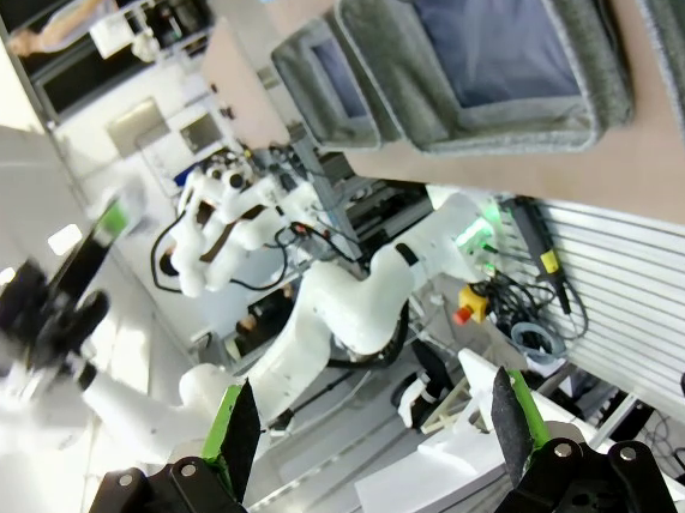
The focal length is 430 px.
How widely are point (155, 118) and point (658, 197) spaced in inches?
248.25

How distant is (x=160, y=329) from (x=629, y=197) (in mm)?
5806

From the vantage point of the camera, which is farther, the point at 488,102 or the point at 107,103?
the point at 107,103

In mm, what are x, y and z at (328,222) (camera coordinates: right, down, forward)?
(-67, -158, 2023)

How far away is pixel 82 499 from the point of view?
5.808ft

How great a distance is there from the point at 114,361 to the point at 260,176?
2.358 metres

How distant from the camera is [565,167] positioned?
0.430 metres

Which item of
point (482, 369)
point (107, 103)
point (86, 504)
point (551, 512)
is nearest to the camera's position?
point (551, 512)

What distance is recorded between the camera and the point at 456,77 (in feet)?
1.614

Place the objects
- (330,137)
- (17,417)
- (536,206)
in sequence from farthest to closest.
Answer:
1. (330,137)
2. (536,206)
3. (17,417)

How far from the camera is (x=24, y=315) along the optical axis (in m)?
0.327

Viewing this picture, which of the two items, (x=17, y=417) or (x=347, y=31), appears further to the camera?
(x=347, y=31)

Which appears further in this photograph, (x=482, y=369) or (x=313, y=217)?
(x=313, y=217)

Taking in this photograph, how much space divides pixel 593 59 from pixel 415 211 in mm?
1844

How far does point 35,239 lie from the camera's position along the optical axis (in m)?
3.296

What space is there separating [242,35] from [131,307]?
4.143 metres

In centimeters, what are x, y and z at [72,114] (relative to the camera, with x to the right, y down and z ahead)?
(-371.3, -198.7, 503.5)

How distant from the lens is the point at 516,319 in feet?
3.196

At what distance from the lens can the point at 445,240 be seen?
87.3 centimetres

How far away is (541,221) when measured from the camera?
736 mm

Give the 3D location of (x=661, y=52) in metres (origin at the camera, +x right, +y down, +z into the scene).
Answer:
(0.188, -0.124, 0.190)

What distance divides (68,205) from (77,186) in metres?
0.860

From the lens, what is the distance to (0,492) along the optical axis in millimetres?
1263
